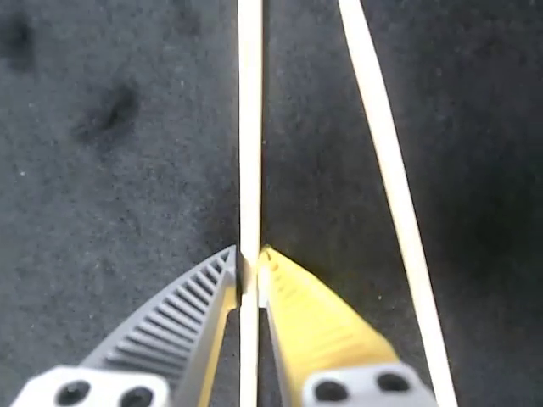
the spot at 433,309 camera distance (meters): 0.14
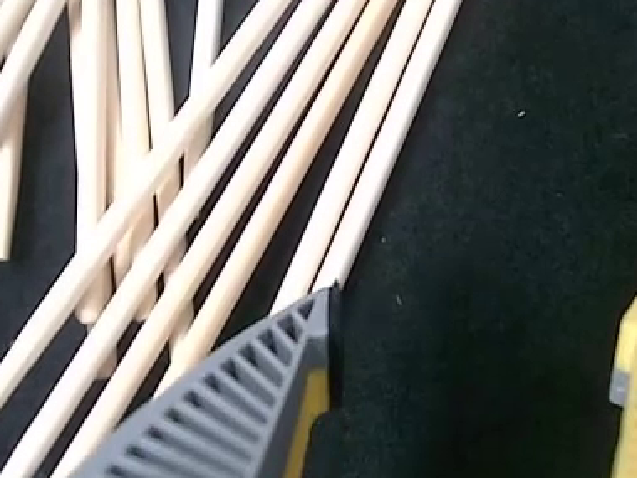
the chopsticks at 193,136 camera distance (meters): 0.17
